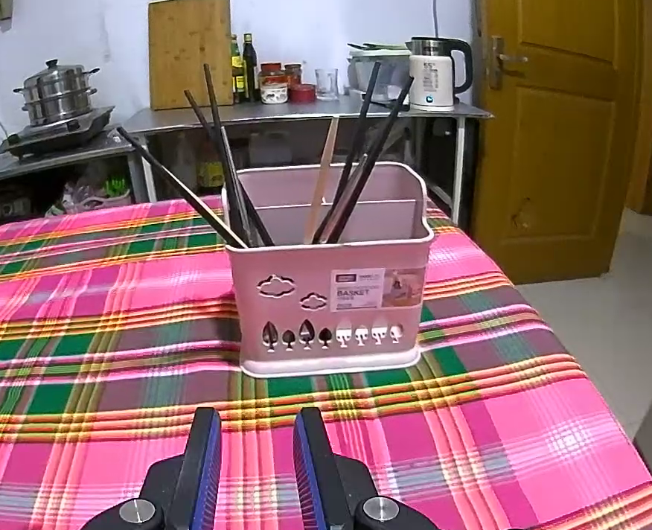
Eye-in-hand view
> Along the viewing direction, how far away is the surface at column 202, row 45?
The photo places the surface at column 202, row 45 at a depth of 1.5 m.
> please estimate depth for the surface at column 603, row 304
The surface at column 603, row 304 appears at a camera distance of 1.7 m.
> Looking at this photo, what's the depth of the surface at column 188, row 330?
The estimated depth of the surface at column 188, row 330 from the camera is 0.4 m.
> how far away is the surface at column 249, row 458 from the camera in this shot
The camera sees the surface at column 249, row 458 at a depth of 0.3 m.
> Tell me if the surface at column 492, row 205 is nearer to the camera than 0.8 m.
No
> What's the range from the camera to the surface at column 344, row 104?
The depth at the surface at column 344, row 104 is 1.5 m.
